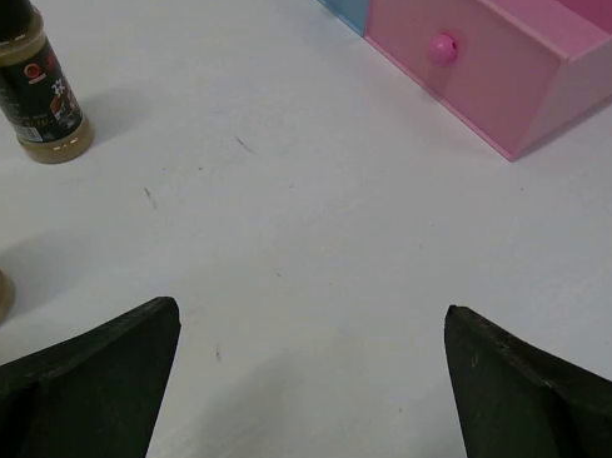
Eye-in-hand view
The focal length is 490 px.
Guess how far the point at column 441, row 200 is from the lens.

28 centimetres

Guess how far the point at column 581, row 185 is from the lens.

29 centimetres

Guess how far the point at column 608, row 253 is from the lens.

26 centimetres

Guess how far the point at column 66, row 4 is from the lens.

39 centimetres

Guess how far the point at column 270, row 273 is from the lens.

25 centimetres

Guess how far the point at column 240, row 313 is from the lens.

24 centimetres

